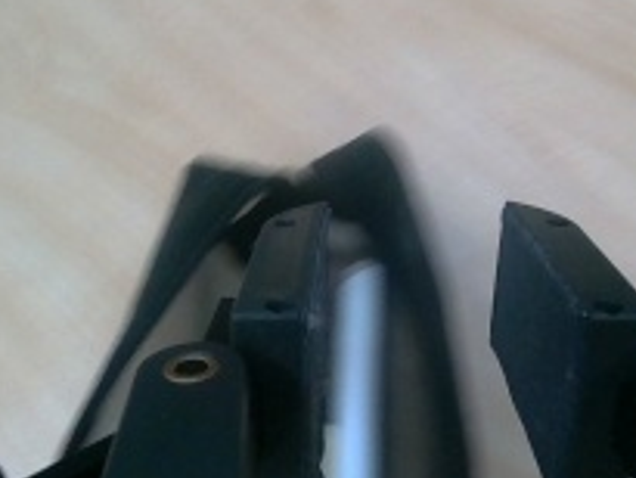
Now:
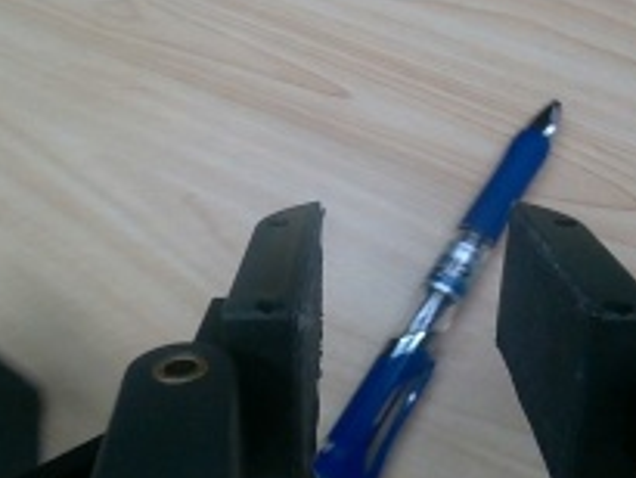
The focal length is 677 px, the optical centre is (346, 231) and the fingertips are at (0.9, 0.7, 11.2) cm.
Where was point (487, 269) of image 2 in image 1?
out of view
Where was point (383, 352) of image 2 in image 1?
out of view
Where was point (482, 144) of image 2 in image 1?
out of view
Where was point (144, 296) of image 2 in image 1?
[479, 193]
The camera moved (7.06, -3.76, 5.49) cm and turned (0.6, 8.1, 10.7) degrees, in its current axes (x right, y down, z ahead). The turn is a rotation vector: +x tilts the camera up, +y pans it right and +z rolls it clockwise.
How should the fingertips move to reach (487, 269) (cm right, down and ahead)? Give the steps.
In image 1: out of view, so can't triangulate
Depth ≈ 19.0 cm
Right of the camera = (x - centre x) * depth / focal length = (487 - 346) * 19.0 / 677 = 4.0 cm
Down from the camera = (y - centre y) * depth / focal length = (269 - 231) * 19.0 / 677 = 1.1 cm
From the fingertips = (right, down, depth) - fingertips = (4.0, 1.1, 19.0) - (0.9, 0.7, 11.2) = (3.1, 0.4, 7.8) cm
Between the fingers? no
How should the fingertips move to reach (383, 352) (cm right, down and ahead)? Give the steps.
In image 1: out of view, so can't triangulate
Depth ≈ 17.4 cm
Right of the camera = (x - centre x) * depth / focal length = (383 - 346) * 17.4 / 677 = 1.0 cm
Down from the camera = (y - centre y) * depth / focal length = (352 - 231) * 17.4 / 677 = 3.1 cm
From the fingertips = (right, down, depth) - fingertips = (1.0, 3.1, 17.4) - (0.9, 0.7, 11.2) = (0.1, 2.4, 6.2) cm
Between the fingers? no
